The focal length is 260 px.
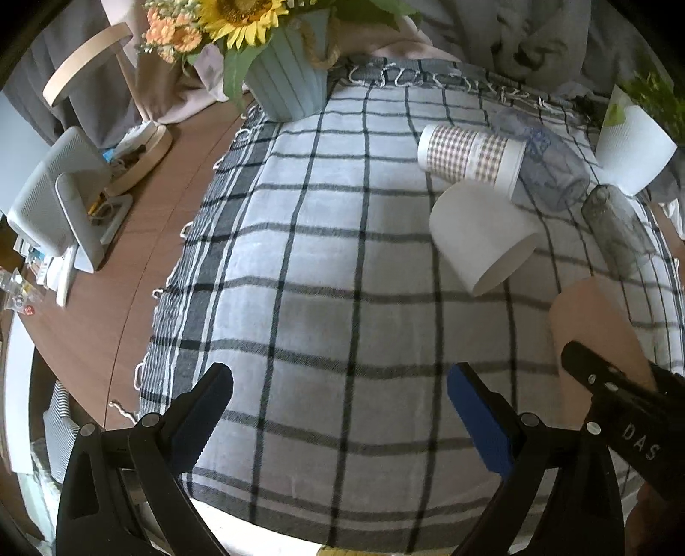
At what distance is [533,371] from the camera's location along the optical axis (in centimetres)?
15.2

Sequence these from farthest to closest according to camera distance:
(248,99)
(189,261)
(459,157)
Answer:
1. (248,99)
2. (189,261)
3. (459,157)

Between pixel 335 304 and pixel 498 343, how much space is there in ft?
0.417

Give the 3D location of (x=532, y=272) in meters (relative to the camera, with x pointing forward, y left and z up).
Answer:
(0.183, -0.167, 0.015)

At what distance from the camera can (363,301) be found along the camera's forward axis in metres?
0.193

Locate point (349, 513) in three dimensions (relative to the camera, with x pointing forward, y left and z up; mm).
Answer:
(132, -7, -153)

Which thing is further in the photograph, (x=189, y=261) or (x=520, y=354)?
(x=189, y=261)

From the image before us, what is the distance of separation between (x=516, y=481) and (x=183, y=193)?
1.299 feet

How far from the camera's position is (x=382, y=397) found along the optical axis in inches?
6.45

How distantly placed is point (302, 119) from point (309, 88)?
49mm

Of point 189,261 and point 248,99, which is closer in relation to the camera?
point 189,261

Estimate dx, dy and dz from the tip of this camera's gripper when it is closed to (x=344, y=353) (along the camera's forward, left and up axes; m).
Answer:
(0.049, -0.004, -0.009)

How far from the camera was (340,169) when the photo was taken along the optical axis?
253 millimetres

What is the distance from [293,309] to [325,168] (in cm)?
15.6

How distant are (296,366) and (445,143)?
0.725 ft

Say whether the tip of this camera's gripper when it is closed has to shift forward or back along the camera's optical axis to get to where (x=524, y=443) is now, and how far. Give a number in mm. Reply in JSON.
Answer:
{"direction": "back", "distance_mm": 78}

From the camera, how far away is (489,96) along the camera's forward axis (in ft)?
0.985

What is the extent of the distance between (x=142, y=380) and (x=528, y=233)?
332 mm

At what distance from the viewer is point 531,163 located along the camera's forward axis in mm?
185

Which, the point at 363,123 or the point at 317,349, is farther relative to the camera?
the point at 363,123

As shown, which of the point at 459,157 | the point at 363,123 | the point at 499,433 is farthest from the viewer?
the point at 363,123

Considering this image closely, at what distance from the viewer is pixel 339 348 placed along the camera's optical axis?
0.181 m

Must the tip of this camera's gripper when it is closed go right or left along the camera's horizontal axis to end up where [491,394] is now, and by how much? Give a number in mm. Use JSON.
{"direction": "right", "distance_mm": 54}

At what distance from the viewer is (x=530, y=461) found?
0.044 m

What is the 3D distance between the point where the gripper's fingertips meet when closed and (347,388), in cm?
5.1

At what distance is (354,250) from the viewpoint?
0.211 meters

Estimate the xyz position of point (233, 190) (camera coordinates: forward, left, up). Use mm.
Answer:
(262, 118, 111)
